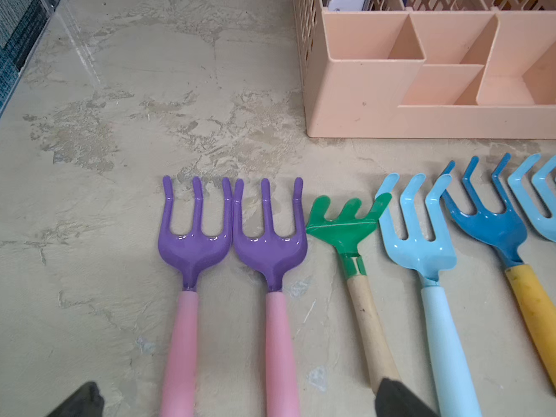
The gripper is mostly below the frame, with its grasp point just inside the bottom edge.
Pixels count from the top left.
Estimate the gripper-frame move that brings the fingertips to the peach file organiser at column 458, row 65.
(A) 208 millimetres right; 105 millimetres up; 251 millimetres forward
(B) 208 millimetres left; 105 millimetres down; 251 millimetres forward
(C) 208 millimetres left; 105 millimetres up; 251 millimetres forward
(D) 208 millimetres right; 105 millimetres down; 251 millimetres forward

(A)

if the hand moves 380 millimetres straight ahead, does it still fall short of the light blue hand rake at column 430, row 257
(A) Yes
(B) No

(B)

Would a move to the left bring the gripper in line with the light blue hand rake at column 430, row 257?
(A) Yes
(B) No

(B)

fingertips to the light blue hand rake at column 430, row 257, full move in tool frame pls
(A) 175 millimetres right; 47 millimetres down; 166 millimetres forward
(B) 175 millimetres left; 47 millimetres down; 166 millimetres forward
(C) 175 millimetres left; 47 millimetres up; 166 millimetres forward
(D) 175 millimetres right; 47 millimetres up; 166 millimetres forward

(A)

